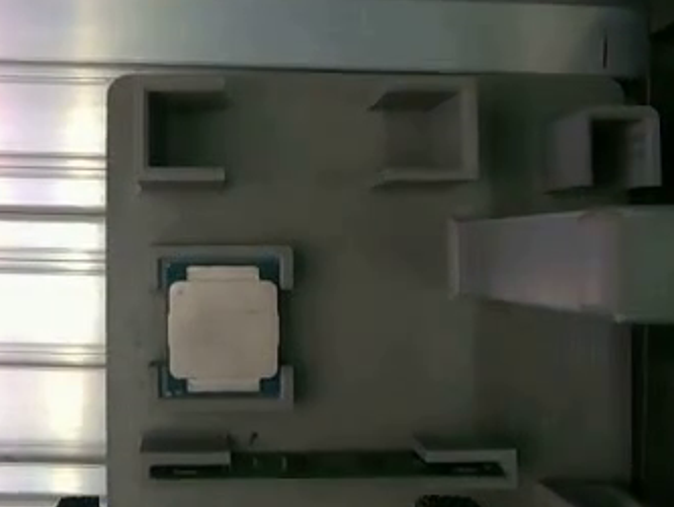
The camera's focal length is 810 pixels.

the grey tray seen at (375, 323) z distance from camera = 33.9 cm
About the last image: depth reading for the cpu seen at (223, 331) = 31.3 cm
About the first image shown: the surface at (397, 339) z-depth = 34.0 cm
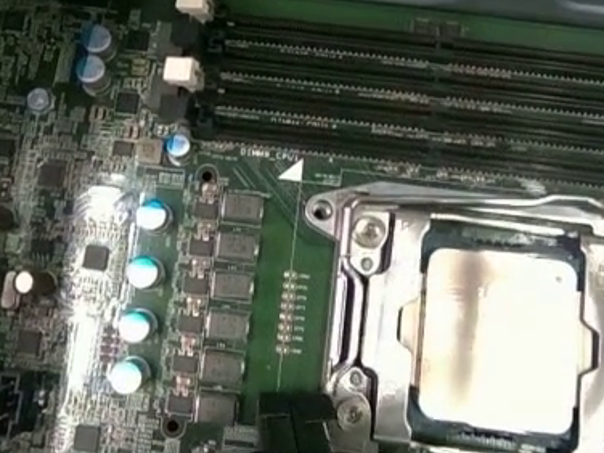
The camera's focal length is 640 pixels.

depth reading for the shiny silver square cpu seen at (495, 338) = 16.8 cm
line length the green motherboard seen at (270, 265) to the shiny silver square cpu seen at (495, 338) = 6.0 cm
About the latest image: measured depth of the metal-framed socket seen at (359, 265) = 17.2 cm
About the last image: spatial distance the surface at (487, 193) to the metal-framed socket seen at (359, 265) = 4.1 cm
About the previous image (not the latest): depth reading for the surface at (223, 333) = 31.3 cm
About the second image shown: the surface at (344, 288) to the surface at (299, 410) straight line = 3.5 cm
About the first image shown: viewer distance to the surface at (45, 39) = 31.9 cm
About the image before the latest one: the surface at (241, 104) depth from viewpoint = 32.7 cm
